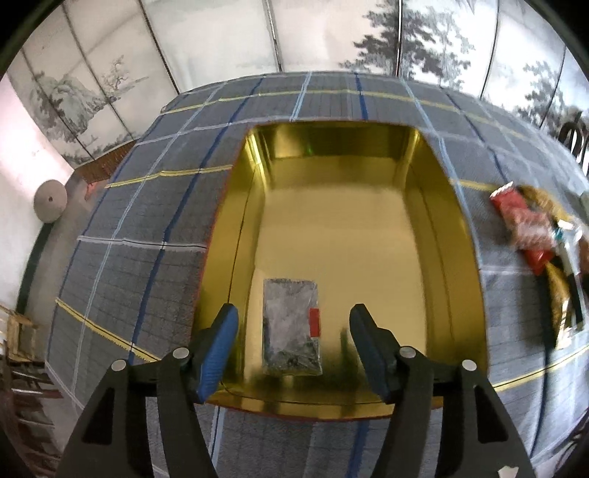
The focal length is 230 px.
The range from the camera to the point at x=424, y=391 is 5.3 centimeters.
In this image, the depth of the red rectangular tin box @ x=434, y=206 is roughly 17.3 centimeters.
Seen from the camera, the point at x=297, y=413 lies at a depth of 9.6 centimeters.
